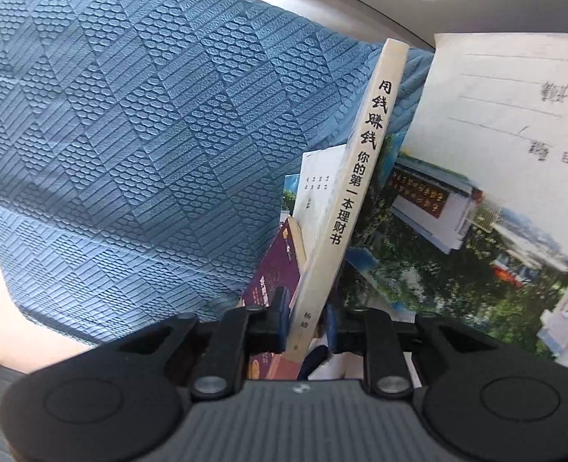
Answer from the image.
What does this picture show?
It shows a black gripper around a pale book with Chinese writing on its spine, with other books and papers nearby and a blue textured cloth behind.

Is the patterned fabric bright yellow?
No, it's blue.

Give the depth of the point at pixel (486, 212) relative to the camera.
5.3 inches.

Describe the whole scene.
A black two-fingered gripper holds a cream-colored book with Chinese characters on its spine. Behind it are a dark red book, other printed material, and a sheet or booklet with pictures of trees and buildings. A blue quilted fabric with a geometric pattern fills much of the upper left.

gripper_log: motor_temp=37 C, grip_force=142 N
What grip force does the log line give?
The log line gives a grip force of 142 N.

